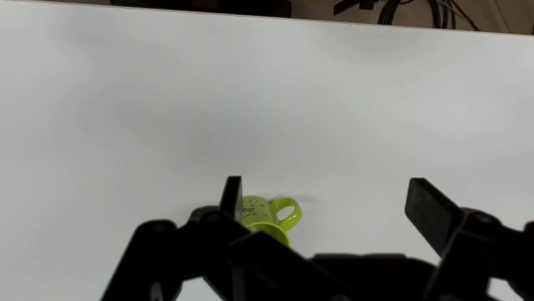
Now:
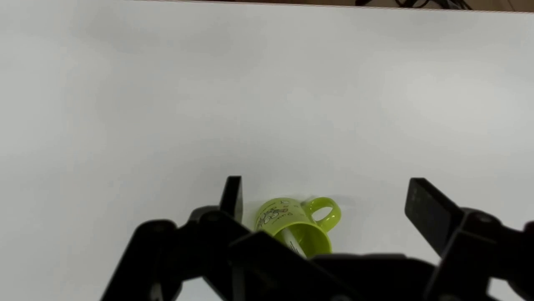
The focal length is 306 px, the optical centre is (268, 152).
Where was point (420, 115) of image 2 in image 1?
[383, 124]
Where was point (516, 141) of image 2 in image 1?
[470, 150]
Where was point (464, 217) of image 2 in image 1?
on the gripper
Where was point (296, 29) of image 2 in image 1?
[269, 40]
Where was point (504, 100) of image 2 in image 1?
[462, 113]
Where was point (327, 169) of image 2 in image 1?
[294, 171]
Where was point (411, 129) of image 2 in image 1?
[374, 137]
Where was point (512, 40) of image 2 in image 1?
[473, 57]
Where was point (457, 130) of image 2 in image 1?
[417, 139]
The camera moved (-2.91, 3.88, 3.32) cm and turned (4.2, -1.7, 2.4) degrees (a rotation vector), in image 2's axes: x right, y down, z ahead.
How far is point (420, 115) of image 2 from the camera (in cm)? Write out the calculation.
Same point in image 1: (383, 124)
Lens distortion: small
Without the rotation = (383, 124) rotated by (-4.2, 1.7, -2.4) degrees = (392, 141)
Shift in x = 392 - 420 = -28 px
Pixels from centre = 392 - 268 = 124 px
Depth = (focal length × move right - pixels from centre × move ahead) / shift = (306 × (-2.91) - 124 × 3.32) / (-28) = (-890.46 - 411.68) / (-28) = -1302.14 / (-28) = 46.5 cm
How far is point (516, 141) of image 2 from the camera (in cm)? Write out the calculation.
Same point in image 1: (470, 150)
Lens distortion: small
Without the rotation = (470, 150) rotated by (-4.2, 1.7, -2.4) degrees = (484, 164)
Shift in x = 484 - 516 = -32 px
Pixels from centre = 484 - 268 = 216 px
Depth = (focal length × move right - pixels from centre × move ahead) / shift = (306 × (-2.91) - 216 × 3.32) / (-32) = (-890.46 - 717.12) / (-32) = -1607.58 / (-32) = 50.2 cm
